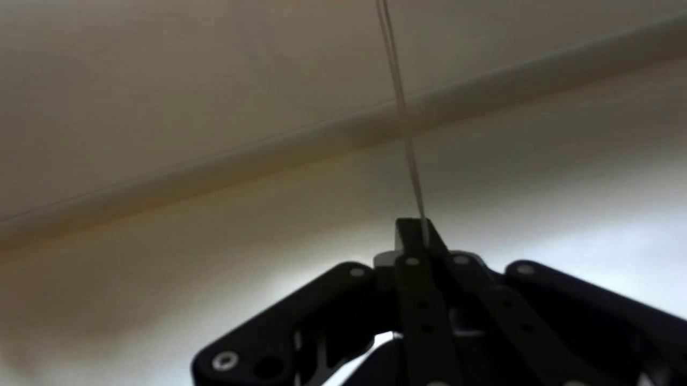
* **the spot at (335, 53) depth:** 25 centimeters
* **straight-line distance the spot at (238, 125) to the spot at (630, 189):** 25 centimeters
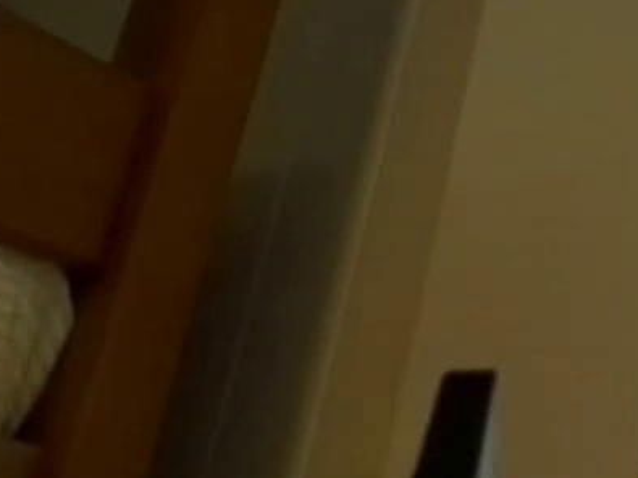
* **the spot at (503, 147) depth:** 55 centimeters
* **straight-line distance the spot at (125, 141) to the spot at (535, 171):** 19 centimeters
